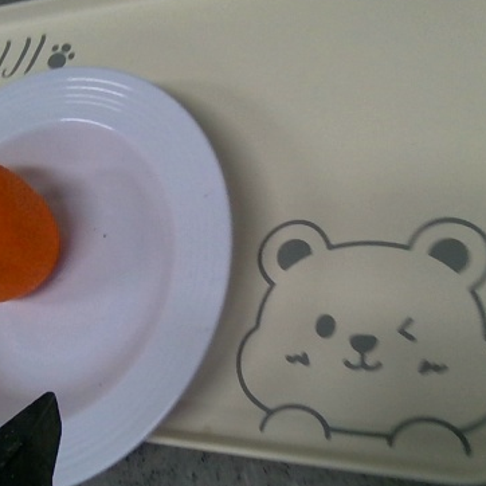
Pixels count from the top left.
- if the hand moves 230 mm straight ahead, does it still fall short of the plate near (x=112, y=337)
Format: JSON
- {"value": false}
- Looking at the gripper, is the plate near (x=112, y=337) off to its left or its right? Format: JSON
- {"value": "left"}
